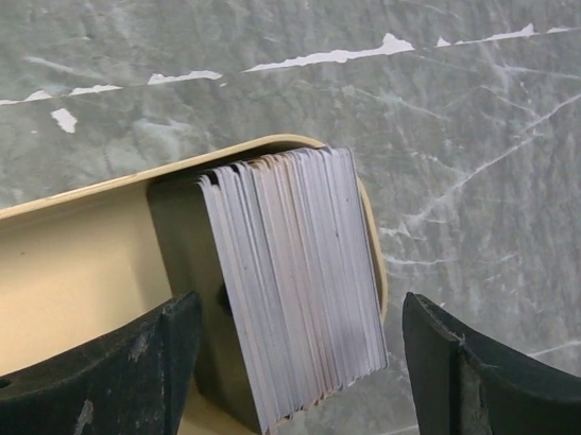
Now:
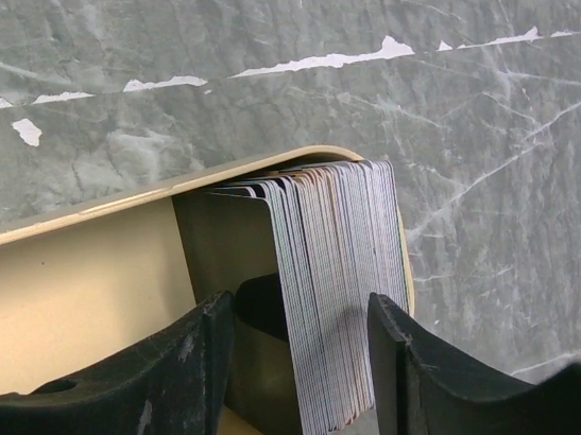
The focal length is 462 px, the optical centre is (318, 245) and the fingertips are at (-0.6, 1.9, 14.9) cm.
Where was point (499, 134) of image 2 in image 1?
[499, 125]
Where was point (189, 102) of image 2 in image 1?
[206, 94]
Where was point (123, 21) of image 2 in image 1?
[147, 22]
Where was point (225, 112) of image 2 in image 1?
[239, 104]
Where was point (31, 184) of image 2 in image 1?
[67, 166]
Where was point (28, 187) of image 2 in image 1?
[65, 169]
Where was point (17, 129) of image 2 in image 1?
[56, 118]
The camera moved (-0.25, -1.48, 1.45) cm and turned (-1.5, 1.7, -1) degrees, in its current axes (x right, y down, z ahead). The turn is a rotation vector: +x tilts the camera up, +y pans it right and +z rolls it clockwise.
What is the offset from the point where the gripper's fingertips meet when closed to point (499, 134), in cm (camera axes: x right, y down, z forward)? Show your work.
Same point in image 1: (499, 125)
Lens distortion: small
With the camera's turn undone = (499, 125) rotated by (1.5, -1.7, 1) degrees = (487, 116)
Disparity in y = 116 - 134 = -18 px
Pixels from centre = 116 - 245 = -129 px
Depth = (focal length * move down - pixels from centre * move ahead) / disparity = (462 * (-1.48) - (-129) * 1.45) / (-18) = (-683.76 - (-187.05)) / (-18) = -496.71 / (-18) = 27.6 cm
Right of the camera = (x - centre x) * depth / focal length = (499 - 318) * 27.6 / 462 = 10.8 cm
Down from the camera = (y - centre y) * depth / focal length = (134 - 245) * 27.6 / 462 = -6.6 cm
Offset = (right, down, depth) - fingertips = (10.8, -6.6, 27.6) - (-0.6, 1.9, 14.9) = (11.4, -8.5, 12.7) cm
Would closing now pinch that exact spot? no
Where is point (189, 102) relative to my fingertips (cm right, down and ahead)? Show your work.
Same point in image 1: (206, 94)
Lens distortion: small
With the camera's turn undone = (206, 94) rotated by (1.5, -1.7, 1) degrees = (193, 77)
Disparity in y = 77 - 102 = -25 px
Pixels from centre = 77 - 245 = -168 px
Depth = (focal length * move down - pixels from centre * move ahead) / disparity = (462 * (-1.48) - (-168) * 1.45) / (-25) = (-683.76 - (-243.6)) / (-25) = -440.16 / (-25) = 17.6 cm
Right of the camera = (x - centre x) * depth / focal length = (189 - 318) * 17.6 / 462 = -4.9 cm
Down from the camera = (y - centre y) * depth / focal length = (102 - 245) * 17.6 / 462 = -5.4 cm
Offset = (right, down, depth) - fingertips = (-4.9, -5.4, 17.6) - (-0.6, 1.9, 14.9) = (-4.3, -7.3, 2.7) cm
Would closing now pinch that exact spot? no
